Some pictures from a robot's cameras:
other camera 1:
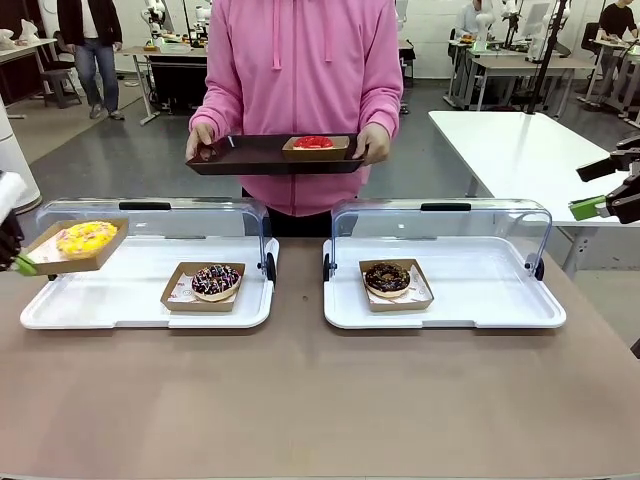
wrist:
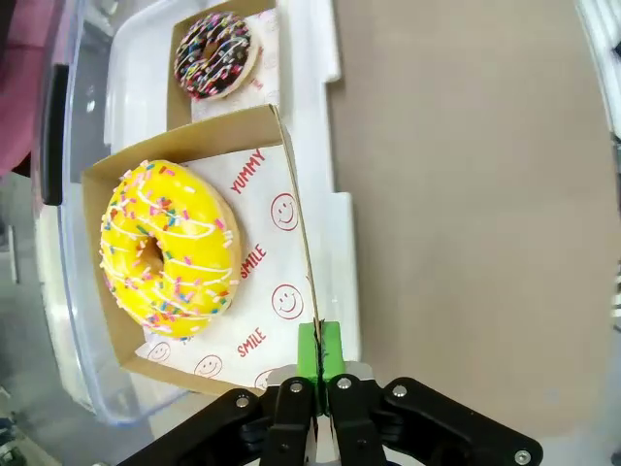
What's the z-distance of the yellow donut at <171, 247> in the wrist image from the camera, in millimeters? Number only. 153
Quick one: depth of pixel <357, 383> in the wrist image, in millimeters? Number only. 100
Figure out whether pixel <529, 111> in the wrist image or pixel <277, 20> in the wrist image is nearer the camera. pixel <529, 111> in the wrist image
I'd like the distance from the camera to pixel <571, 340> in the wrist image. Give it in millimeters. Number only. 251
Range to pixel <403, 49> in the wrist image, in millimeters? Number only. 281
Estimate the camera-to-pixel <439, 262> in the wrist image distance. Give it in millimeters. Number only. 289
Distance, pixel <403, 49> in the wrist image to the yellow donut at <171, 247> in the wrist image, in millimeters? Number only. 263
